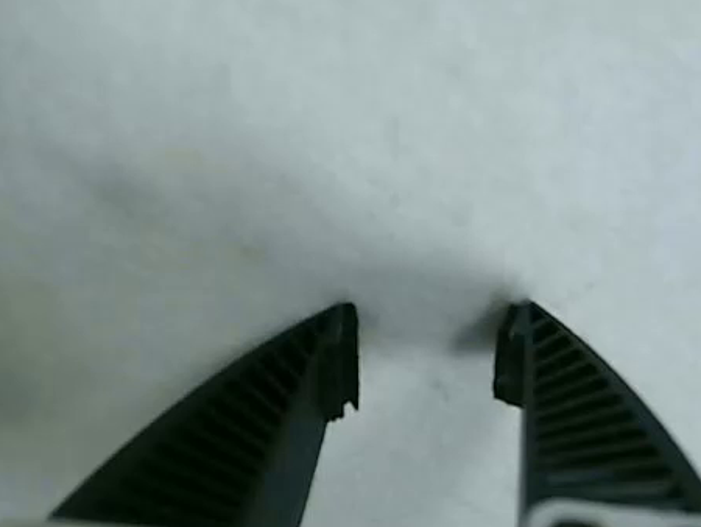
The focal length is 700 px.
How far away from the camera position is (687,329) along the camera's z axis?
0.16 metres

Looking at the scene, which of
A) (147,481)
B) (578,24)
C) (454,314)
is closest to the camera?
(147,481)

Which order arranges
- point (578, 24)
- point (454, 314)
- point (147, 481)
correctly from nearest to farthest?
point (147, 481)
point (578, 24)
point (454, 314)

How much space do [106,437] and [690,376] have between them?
0.14 m

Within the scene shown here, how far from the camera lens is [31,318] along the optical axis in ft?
0.51

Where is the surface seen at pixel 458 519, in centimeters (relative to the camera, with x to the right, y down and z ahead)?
(2.7, 6.5, 18.1)

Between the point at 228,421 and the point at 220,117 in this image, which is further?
the point at 220,117

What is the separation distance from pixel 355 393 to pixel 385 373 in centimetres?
2.7

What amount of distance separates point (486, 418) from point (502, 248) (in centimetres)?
4.4

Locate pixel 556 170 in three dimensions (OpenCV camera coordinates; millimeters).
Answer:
(42, -19, 142)

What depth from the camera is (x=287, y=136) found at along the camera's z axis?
14.0 centimetres

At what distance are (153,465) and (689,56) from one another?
0.12 m

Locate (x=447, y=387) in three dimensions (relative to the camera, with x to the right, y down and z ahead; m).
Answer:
(0.023, 0.029, 0.165)

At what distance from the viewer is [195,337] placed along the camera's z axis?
0.519ft

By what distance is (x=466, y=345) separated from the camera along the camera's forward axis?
6.29 inches

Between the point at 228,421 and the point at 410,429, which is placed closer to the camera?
the point at 228,421

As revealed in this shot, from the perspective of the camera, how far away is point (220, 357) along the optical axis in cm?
16.0

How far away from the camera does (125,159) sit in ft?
0.46

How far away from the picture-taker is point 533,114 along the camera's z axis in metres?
0.14

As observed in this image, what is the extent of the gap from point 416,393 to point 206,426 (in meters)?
0.07

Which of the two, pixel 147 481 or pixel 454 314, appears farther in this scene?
pixel 454 314

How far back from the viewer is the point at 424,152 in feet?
0.46

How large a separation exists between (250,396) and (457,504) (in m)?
0.09
